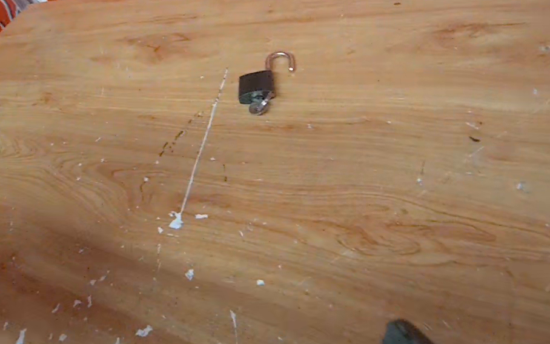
the surface at [130, 271] z distance from camera = 11.8 inches
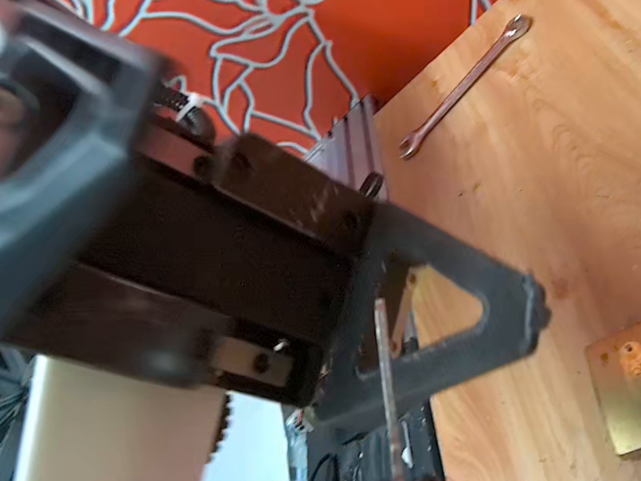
the surface at [610, 384] z distance from camera = 10.4 inches
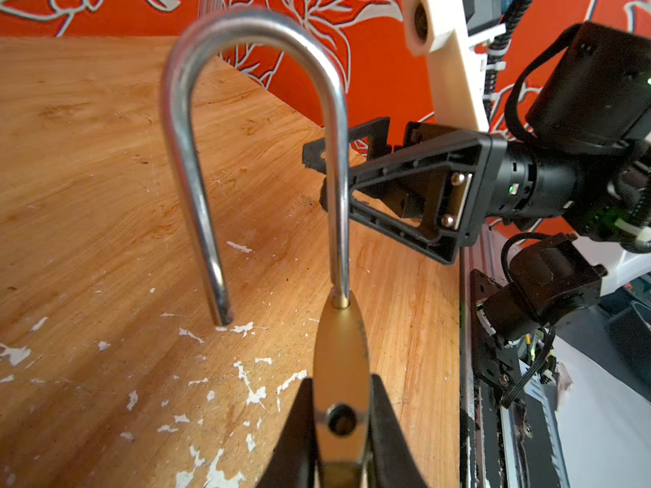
the surface at [127, 425] z distance from camera = 7.5 inches
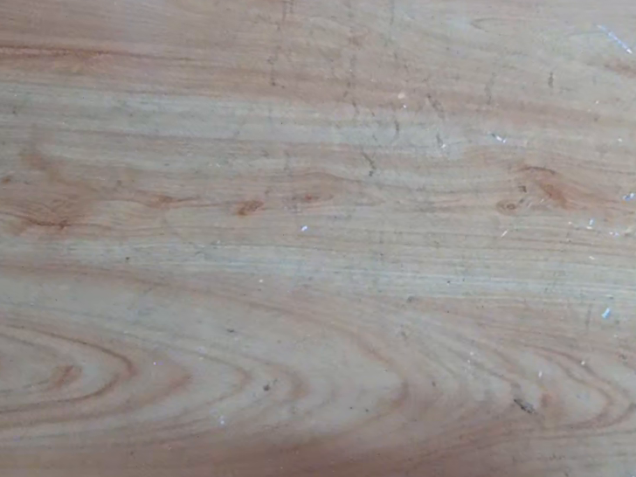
the surface at [159, 458] z distance from camera = 7.2 inches
